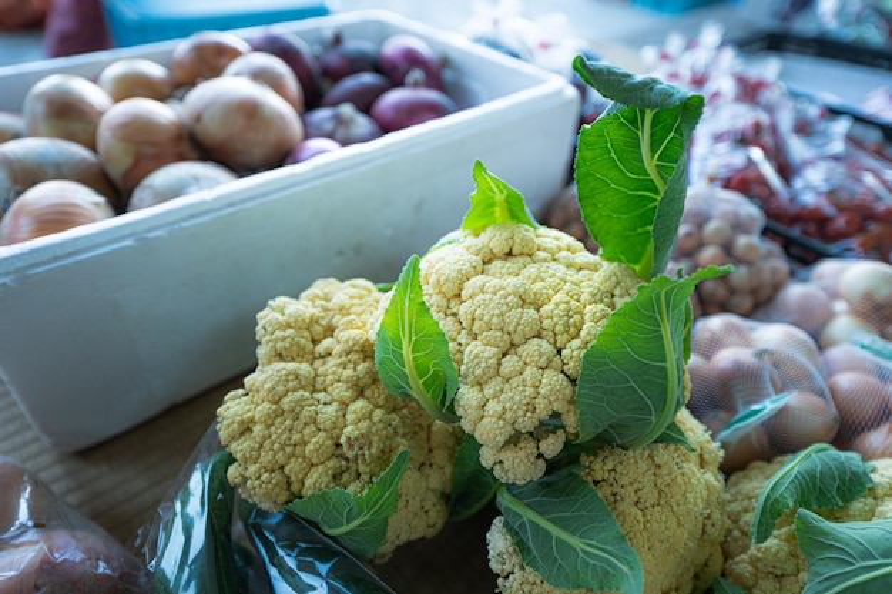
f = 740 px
### What's farther from the viewpoint: the cauliflower leaf at x=636, y=167 or the yellow onion at x=140, y=140?
The yellow onion

### How far is the cauliflower leaf at x=636, y=167 to the yellow onion at x=140, y=140?
Approximately 15.2 inches

### How far away does the white cauliflower floret at x=334, y=413 sit from the point where this was shot?
Approximately 17.0 inches

